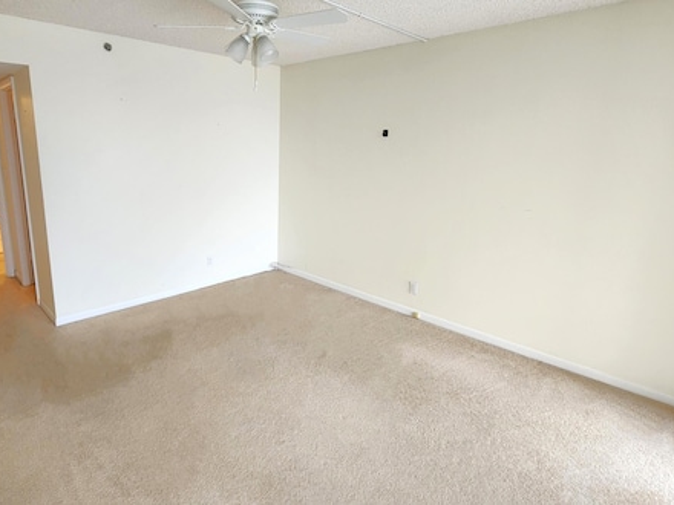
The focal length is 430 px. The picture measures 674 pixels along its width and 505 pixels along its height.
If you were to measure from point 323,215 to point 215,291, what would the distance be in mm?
1475

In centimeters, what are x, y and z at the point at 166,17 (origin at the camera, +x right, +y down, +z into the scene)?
(-121, -166, 291)

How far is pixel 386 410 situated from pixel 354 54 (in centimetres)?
322

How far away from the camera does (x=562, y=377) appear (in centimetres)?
326

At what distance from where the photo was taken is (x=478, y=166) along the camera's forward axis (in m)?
3.56

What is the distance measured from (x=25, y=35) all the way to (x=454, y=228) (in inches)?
144

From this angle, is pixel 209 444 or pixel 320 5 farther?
pixel 320 5

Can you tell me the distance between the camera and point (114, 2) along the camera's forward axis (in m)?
2.59

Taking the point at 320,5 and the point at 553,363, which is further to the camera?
the point at 553,363

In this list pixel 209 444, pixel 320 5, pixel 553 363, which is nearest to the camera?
pixel 209 444

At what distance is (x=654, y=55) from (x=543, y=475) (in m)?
2.47

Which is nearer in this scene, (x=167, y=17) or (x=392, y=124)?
(x=167, y=17)

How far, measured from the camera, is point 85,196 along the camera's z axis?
11.5 ft

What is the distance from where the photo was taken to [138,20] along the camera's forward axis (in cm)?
299

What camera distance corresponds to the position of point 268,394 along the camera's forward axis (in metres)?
2.79

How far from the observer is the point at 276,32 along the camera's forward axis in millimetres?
2689

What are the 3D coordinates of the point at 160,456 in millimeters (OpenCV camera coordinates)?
(-925, 1066, 2149)

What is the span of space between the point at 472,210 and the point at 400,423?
1856mm

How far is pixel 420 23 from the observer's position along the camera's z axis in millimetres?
3140

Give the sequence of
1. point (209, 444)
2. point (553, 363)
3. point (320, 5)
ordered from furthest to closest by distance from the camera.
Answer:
point (553, 363)
point (320, 5)
point (209, 444)

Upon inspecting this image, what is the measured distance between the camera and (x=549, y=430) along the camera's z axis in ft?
8.70

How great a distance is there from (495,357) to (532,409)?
2.23 ft

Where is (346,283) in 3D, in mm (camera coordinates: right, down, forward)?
(90, 343, 4752)
